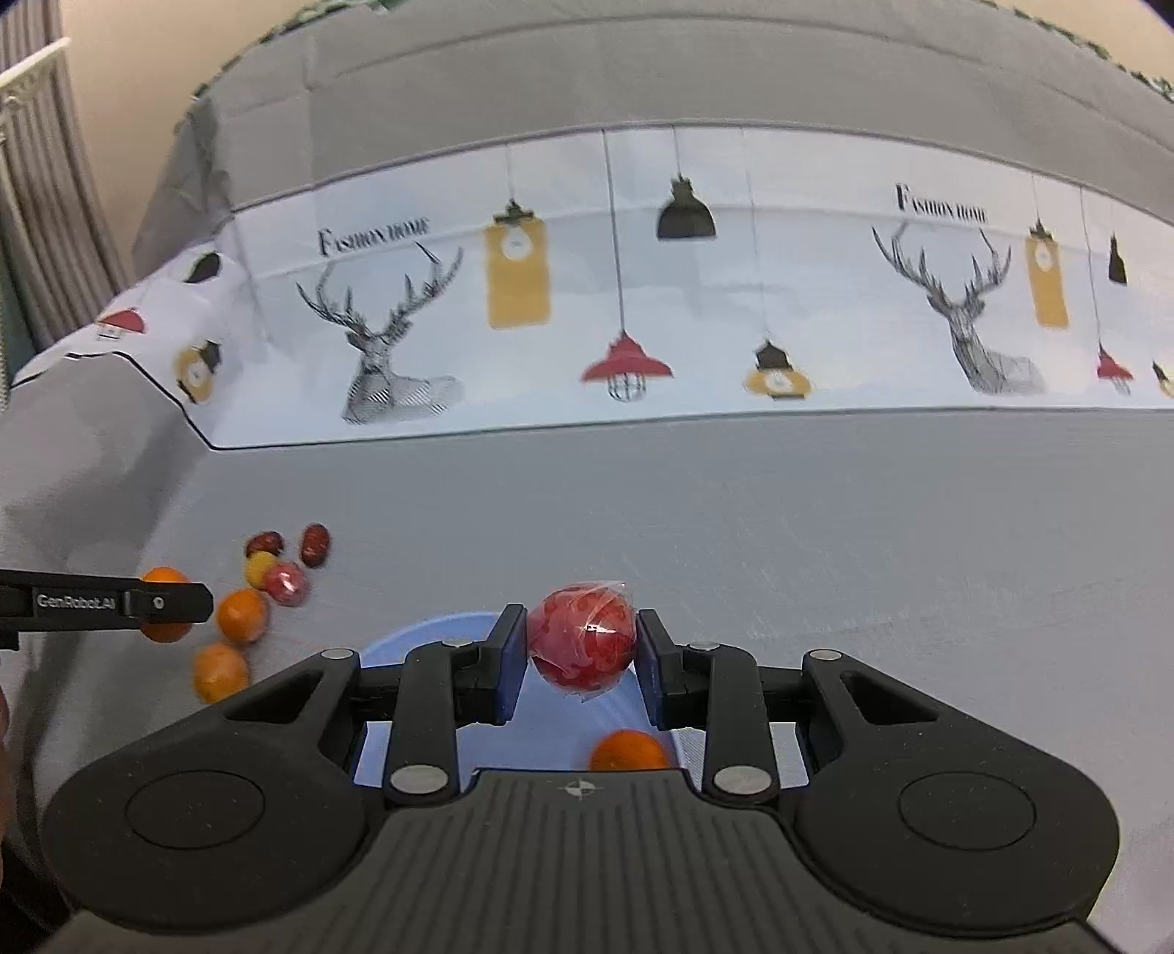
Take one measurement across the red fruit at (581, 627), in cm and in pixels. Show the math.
Physical size ≈ 2.7 cm
Opposite edges: (581, 584), (581, 693)
Size in pixels = 693 − 584 = 109 px
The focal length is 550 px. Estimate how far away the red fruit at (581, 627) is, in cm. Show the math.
Distance = focal length × physical size ÷ size in pixels = 550 × 2.7 ÷ 109 = 13.6 cm
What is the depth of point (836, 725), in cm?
6.6
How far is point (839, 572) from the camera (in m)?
0.317
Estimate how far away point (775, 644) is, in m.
0.288
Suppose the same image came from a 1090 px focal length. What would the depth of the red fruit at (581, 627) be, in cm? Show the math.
Distance = focal length × physical size ÷ size in pixels = 1090 × 2.7 ÷ 109 = 27.0 cm
